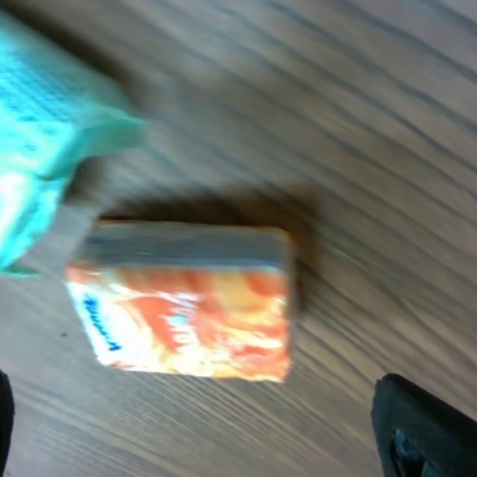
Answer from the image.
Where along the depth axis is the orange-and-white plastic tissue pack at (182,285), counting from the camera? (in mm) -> Roughly 136 millimetres from the viewpoint.
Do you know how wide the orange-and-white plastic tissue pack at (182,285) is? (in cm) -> I'd put it at 7.3 centimetres.
